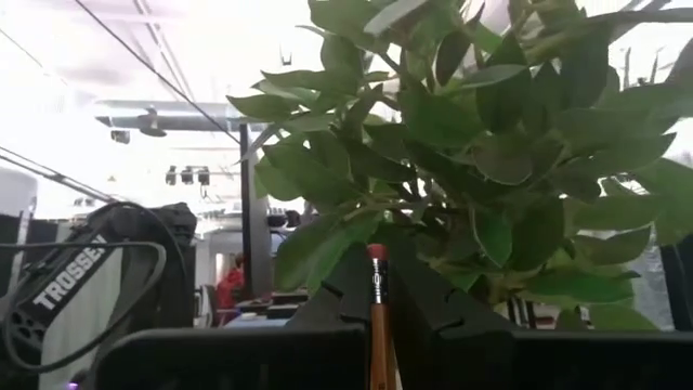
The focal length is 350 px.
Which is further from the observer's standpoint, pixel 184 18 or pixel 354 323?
pixel 184 18

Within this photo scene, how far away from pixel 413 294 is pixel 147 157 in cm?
451.1

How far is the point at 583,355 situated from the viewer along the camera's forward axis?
0.036 metres

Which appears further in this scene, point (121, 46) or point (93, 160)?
point (93, 160)

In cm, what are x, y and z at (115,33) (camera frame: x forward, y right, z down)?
(299.7, -201.4, -141.7)

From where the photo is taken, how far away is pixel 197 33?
9.972 ft

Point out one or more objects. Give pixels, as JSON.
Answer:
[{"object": "orange pencil", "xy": [378, 315]}]

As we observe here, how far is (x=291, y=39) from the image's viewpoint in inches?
123.45

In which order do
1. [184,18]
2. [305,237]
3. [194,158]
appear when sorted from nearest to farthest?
1. [305,237]
2. [184,18]
3. [194,158]

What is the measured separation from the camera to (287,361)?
36mm

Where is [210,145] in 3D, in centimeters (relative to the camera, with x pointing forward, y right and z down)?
(391.8, -154.4, -57.7)

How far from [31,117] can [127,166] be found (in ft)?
2.858

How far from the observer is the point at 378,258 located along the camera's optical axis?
94 mm

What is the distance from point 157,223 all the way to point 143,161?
402.0 centimetres

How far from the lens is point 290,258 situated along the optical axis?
15.3 centimetres

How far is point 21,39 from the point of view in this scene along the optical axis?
299.2cm

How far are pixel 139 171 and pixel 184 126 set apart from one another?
0.949 metres

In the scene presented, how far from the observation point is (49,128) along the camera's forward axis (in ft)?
10.731
